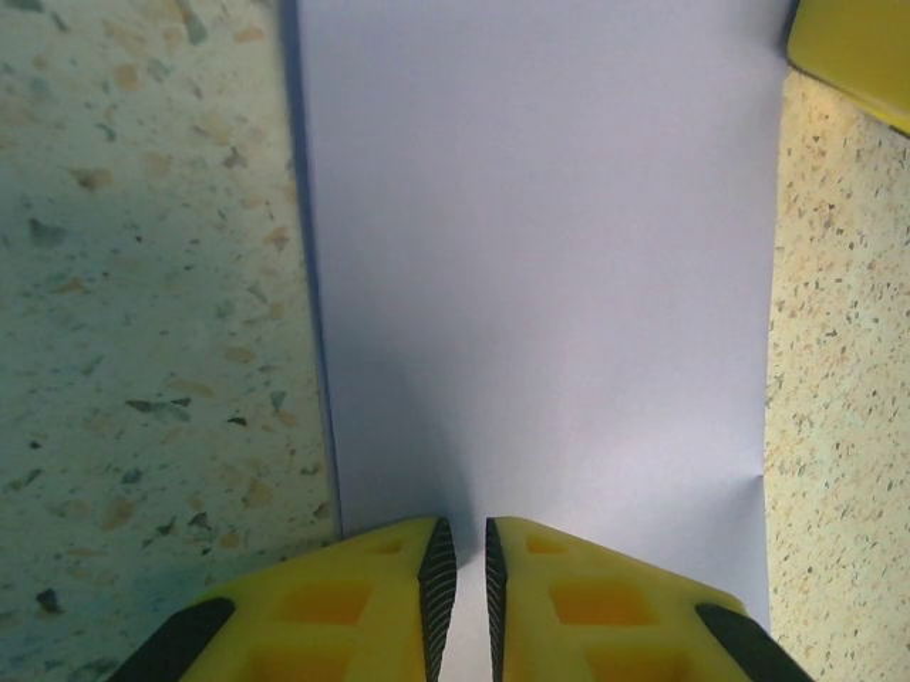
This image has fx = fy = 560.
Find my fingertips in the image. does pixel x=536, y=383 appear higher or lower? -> higher
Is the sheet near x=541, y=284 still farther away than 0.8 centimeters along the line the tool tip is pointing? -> yes
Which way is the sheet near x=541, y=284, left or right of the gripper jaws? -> right
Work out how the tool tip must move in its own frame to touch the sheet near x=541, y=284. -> 1.3 centimeters right, 3.9 centimeters up and 1.8 centimeters forward
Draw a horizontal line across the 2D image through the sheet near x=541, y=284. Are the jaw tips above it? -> no
